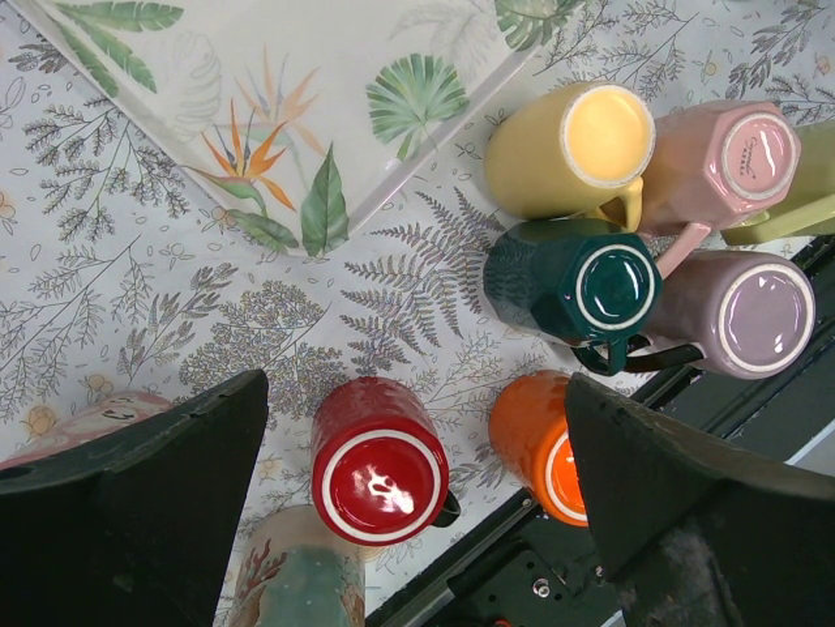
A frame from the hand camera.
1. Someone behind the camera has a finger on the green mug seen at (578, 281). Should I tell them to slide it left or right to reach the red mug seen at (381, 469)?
left
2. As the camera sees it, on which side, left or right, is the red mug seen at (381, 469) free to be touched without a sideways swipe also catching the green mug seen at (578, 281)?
left
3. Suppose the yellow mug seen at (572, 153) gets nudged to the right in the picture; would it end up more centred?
no
